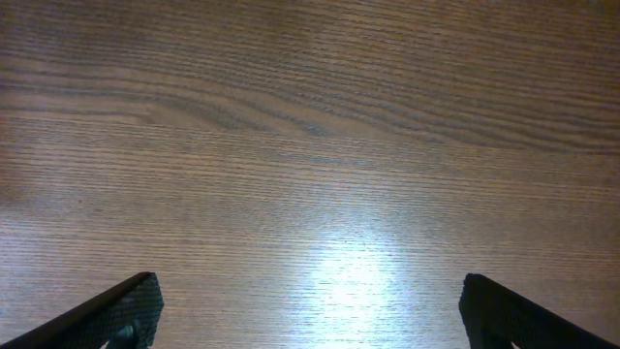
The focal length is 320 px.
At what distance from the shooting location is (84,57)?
0.530 ft

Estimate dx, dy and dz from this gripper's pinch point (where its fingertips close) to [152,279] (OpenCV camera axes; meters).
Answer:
(-0.045, -0.004, -0.004)

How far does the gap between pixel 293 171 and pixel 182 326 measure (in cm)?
13.1

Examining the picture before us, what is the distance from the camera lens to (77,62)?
0.162 meters

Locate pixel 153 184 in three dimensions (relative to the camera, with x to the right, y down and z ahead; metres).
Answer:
(-0.090, 0.007, 0.183)

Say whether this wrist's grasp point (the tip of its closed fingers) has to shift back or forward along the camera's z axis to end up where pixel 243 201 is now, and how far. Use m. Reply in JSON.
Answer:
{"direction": "forward", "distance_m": 0.098}

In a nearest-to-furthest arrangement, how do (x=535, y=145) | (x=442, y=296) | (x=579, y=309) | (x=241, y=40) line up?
(x=241, y=40) < (x=535, y=145) < (x=442, y=296) < (x=579, y=309)

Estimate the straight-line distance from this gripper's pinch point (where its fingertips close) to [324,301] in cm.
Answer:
13.6

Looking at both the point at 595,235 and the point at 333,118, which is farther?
the point at 595,235

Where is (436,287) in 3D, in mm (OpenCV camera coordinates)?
(94, 83, 228)

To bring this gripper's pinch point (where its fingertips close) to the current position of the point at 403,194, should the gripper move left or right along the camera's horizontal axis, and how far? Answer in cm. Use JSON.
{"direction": "right", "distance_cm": 6.3}

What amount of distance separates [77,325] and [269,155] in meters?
0.133

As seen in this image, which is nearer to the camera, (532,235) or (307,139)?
(307,139)

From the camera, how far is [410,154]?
0.652 feet

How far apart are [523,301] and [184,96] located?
17.1 cm

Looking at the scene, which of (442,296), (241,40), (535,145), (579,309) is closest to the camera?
(241,40)

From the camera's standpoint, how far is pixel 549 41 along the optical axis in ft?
0.622

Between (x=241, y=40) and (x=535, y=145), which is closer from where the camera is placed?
(x=241, y=40)

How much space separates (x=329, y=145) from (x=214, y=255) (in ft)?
0.331

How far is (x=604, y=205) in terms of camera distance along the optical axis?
0.227 m

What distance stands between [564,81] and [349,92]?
0.140 meters

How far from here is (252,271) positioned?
8.14 inches

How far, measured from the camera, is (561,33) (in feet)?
0.621

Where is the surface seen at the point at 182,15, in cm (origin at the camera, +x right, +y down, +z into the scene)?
(-6.5, -8.2, 16.2)

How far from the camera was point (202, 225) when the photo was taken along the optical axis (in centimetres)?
19.4

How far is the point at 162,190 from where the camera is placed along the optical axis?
0.607 feet

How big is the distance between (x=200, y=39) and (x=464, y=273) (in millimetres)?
233
